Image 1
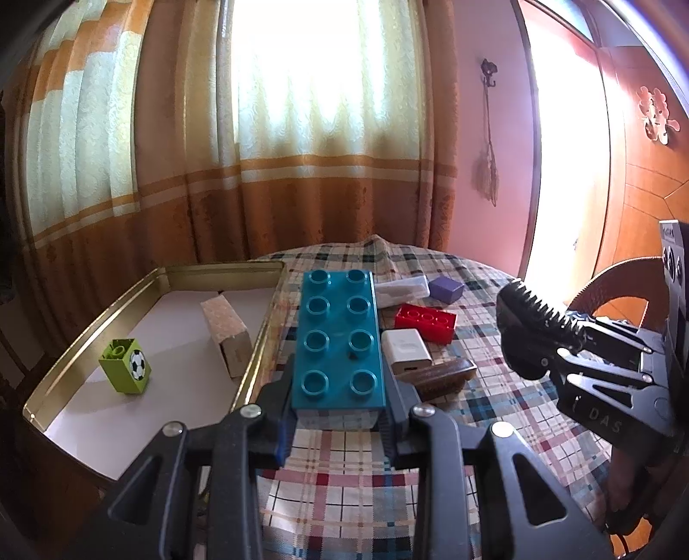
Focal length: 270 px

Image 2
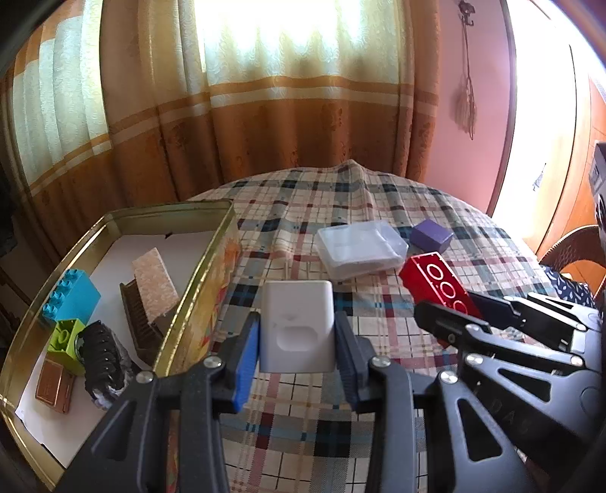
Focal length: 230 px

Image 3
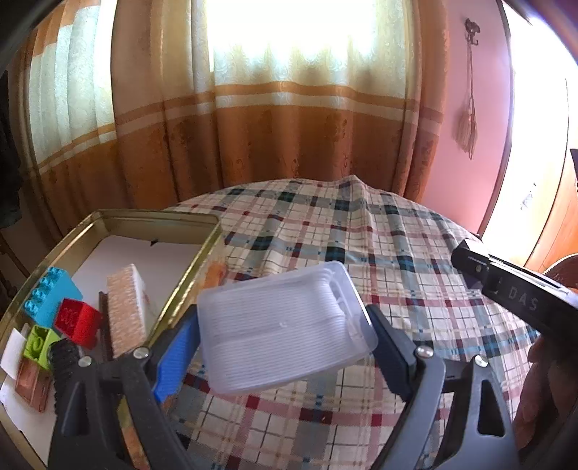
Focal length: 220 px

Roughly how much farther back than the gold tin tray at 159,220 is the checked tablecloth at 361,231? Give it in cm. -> 5.1
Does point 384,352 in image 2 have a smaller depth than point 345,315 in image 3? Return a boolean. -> false
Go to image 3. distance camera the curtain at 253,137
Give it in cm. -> 56.6
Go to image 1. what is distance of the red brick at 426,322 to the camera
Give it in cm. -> 25.9
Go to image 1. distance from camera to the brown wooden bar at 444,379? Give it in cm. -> 18.7
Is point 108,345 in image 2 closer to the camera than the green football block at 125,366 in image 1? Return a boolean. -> true
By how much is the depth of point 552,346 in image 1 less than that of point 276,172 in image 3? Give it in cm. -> 48.6
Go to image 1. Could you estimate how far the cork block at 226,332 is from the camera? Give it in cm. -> 19.0
